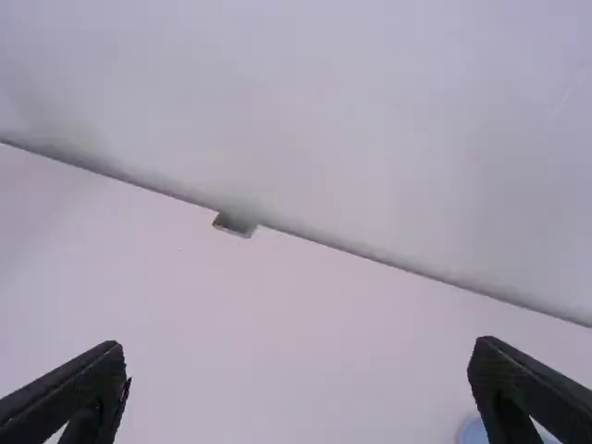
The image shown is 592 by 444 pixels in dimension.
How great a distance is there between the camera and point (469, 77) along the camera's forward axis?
32.6 centimetres

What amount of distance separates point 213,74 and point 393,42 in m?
0.206

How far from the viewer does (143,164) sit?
59.1 cm

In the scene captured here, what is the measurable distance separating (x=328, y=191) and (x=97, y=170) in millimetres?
439

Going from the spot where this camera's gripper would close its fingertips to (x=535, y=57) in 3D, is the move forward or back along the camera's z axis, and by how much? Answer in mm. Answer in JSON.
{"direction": "forward", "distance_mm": 203}

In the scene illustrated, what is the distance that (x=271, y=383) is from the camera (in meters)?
0.418

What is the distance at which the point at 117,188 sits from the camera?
598 millimetres

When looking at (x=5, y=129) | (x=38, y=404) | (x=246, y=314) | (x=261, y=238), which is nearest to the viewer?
(x=38, y=404)

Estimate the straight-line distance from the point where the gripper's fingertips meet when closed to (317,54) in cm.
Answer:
33.4

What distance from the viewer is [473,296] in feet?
1.647

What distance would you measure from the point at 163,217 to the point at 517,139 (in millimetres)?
479

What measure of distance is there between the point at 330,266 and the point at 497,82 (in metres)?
0.304

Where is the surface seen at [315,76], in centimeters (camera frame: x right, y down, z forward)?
(1.9, -15.6, 37.6)

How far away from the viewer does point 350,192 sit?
480 mm

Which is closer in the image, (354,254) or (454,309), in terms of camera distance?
(454,309)

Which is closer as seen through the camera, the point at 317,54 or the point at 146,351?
the point at 317,54

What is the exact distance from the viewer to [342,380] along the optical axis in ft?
1.391

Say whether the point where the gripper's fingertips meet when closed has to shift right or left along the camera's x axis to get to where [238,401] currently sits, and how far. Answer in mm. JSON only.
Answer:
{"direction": "left", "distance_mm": 67}

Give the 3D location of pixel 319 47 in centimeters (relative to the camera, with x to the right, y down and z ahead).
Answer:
(2.2, -17.4, 35.2)

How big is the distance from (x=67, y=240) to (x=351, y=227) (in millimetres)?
415

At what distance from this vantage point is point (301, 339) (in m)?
0.453

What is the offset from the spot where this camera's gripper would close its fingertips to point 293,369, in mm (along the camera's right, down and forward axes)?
(-5, 135, 334)

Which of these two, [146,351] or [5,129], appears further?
[5,129]

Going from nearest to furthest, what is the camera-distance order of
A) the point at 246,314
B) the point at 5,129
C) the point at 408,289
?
the point at 246,314
the point at 408,289
the point at 5,129

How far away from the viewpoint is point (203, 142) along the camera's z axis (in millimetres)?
508

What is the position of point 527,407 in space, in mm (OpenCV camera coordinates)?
(46, 36, 72)

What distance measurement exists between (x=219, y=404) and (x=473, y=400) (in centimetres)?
29.1
